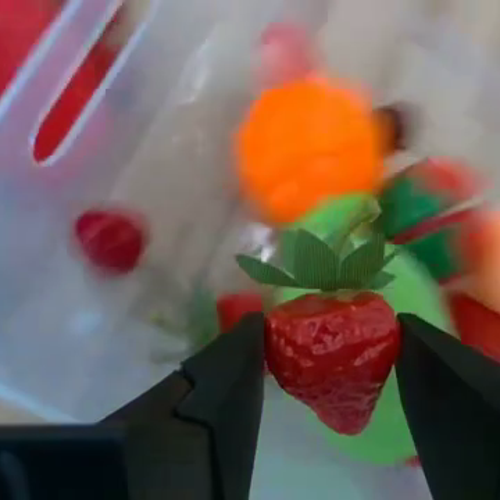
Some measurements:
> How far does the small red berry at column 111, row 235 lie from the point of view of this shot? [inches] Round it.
about 6 in
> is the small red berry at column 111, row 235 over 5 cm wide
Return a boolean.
false
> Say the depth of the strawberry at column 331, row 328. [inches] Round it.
about 4 in
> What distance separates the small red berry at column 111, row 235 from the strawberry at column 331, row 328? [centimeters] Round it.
about 10 cm
